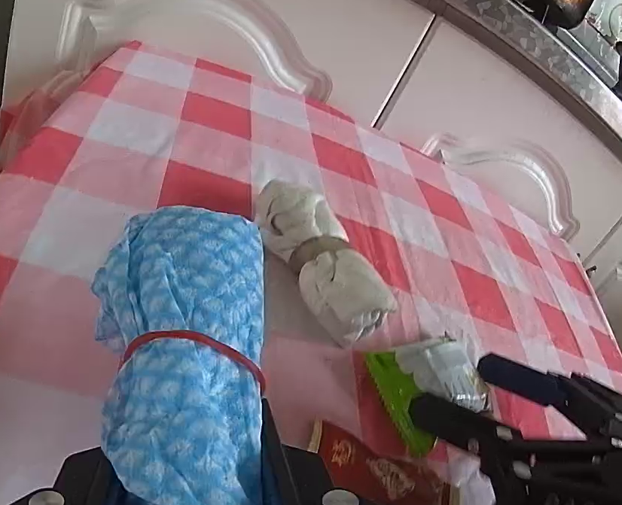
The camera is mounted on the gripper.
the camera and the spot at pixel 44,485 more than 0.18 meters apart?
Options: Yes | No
No

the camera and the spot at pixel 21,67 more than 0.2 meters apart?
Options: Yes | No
Yes

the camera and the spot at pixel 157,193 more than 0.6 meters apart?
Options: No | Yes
No

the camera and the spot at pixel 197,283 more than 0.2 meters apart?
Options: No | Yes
No

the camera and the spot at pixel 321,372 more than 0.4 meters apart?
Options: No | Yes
No

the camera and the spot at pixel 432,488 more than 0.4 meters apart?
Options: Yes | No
No

